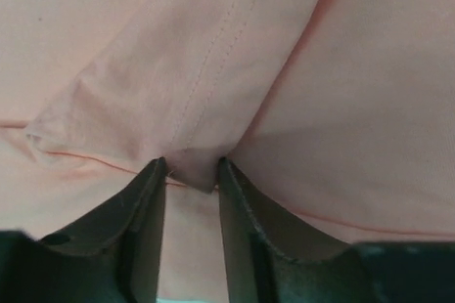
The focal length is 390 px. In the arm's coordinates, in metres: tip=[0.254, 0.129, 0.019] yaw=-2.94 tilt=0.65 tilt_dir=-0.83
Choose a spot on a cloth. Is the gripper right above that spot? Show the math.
Cloth: pixel (300, 29)
Spot straight below the gripper: (191, 169)
Offset right in the picture ≈ 0.037 m
Offset up in the picture ≈ 0.054 m
Picture right, in the arm's axes = (cos(yaw), sin(yaw)) = (cos(-2.94), sin(-2.94)) = (-0.980, -0.200)
Picture up, in the arm's axes = (-sin(yaw), cos(yaw)) = (0.200, -0.980)
Move = offset right · picture right + offset up · picture up = 0.037 · (-0.980, -0.200) + 0.054 · (0.200, -0.980) = (-0.025, -0.060) m
Goal = tip + move = (0.254, 0.129) + (-0.025, -0.060) = (0.229, 0.069) m
Distance to move = √((-0.025)² + (-0.060)²) = 0.065 m
Lined up (within 0.02 m)? 0.065 ≥ 0.02, so no
